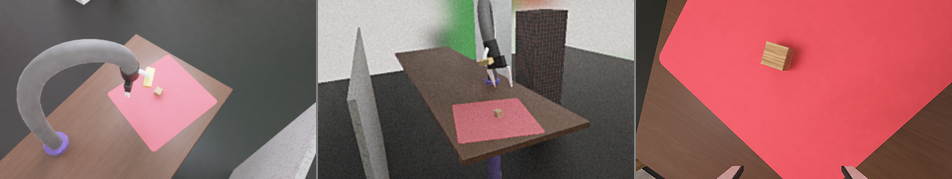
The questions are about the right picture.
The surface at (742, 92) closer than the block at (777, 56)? no
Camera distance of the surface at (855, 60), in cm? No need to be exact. ~20 centimeters
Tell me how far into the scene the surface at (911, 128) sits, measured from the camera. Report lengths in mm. ~198 millimeters
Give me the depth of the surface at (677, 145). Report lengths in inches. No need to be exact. ~11 inches
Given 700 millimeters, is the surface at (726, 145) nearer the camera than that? yes
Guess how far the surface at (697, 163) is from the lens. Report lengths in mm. ~285 millimeters
